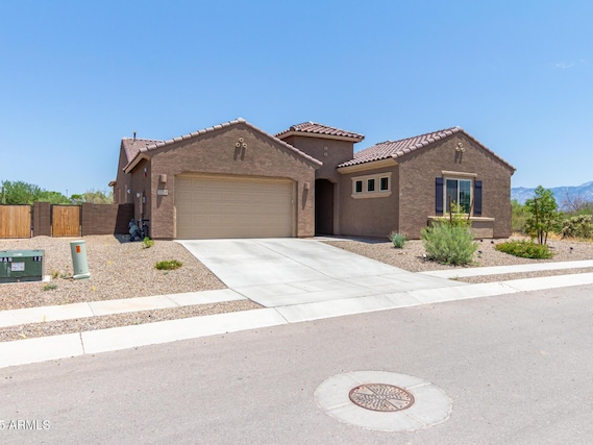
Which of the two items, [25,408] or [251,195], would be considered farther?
[251,195]

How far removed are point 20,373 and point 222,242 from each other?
1184 centimetres

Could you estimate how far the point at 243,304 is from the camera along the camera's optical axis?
8298 millimetres

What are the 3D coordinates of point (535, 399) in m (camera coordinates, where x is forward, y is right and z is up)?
(4.29, 2.34, -1.73)

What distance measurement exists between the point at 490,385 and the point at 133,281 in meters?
7.94

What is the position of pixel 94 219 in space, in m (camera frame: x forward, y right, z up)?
(20.96, -9.38, 0.15)

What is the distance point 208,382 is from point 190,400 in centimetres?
46

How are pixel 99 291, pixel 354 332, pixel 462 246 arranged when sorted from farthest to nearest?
1. pixel 462 246
2. pixel 99 291
3. pixel 354 332

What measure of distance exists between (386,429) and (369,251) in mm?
12066

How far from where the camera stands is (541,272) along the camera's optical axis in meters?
12.8

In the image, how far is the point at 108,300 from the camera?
851cm

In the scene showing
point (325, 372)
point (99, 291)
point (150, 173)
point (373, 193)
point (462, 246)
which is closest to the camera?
point (325, 372)

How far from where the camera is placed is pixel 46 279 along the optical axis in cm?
1023

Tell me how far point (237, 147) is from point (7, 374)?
1357 cm

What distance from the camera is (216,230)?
58.7 ft

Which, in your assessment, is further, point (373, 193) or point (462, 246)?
point (373, 193)

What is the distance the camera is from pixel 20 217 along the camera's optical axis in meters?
20.3

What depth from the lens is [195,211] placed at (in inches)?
691

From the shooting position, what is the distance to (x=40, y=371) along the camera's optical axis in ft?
17.0

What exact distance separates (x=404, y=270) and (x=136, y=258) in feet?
25.6

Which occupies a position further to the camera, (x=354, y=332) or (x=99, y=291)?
(x=99, y=291)

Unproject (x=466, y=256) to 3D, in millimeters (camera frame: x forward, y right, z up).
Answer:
(13841, 5341, -1080)

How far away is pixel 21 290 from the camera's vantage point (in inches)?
356
